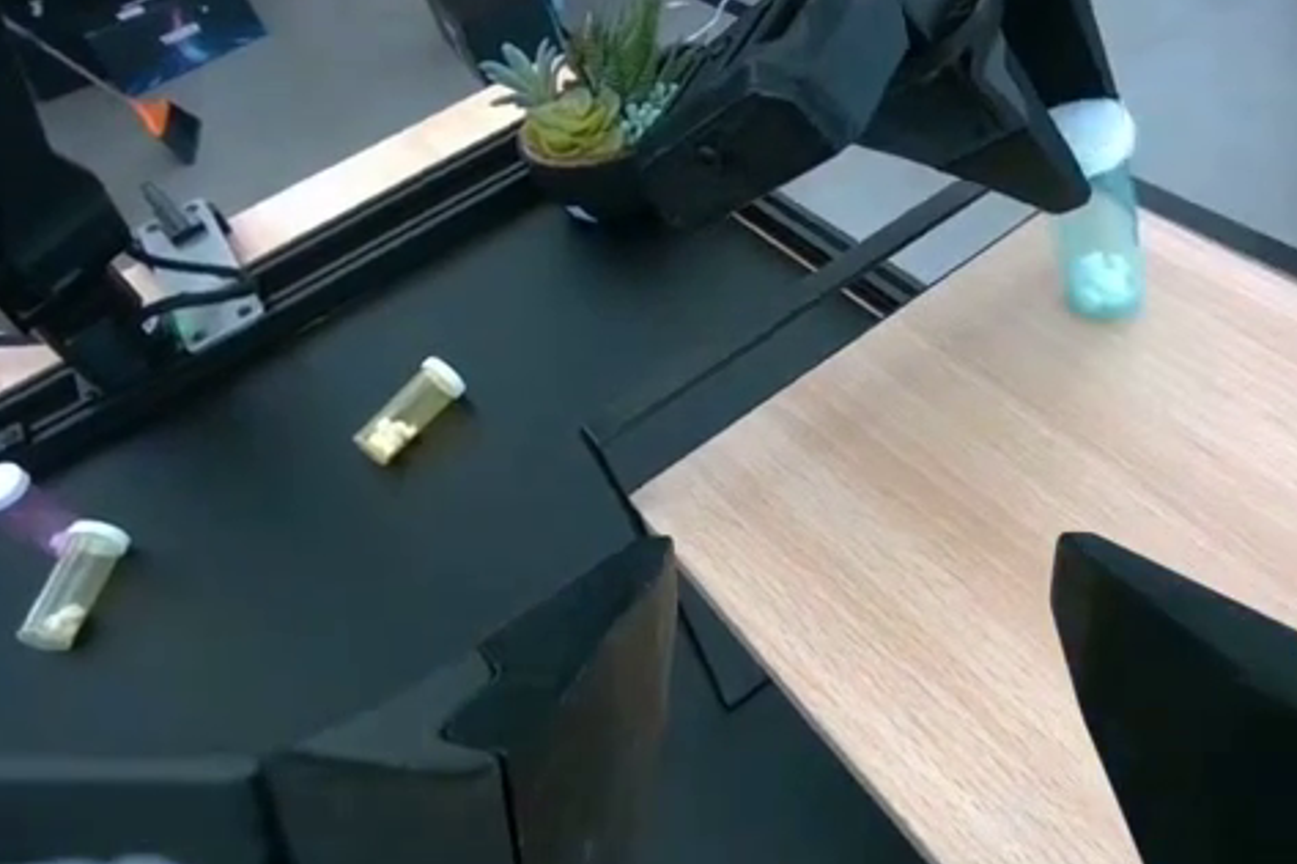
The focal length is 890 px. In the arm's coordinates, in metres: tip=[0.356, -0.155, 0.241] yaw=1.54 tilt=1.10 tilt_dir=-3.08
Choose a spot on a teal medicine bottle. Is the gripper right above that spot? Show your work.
Teal medicine bottle: at (1100, 245)
Where the gripper would land: (922, 843)
Offset right in the image: about 0.069 m
Offset up in the image: about 0.145 m
Image right, in the arm's axes = (cos(yaw), sin(yaw)) = (cos(1.54), sin(1.54)) = (0.031, 1.000)
Image up, in the arm's axes = (-sin(yaw), cos(yaw)) = (-1.000, 0.031)
Move = offset right * image right + offset up * image up = 0.069 * (0.031, 1.000) + 0.145 * (-1.000, 0.031) = (-0.143, 0.073) m
Target = tip + move = (0.356, -0.155) + (-0.143, 0.073) = (0.213, -0.082) m
Length of the move = sqrt((-0.143)^2 + 0.073^2) = 0.161 m
Lined up (within 0.02 m)? 0.161 >= 0.02, so no
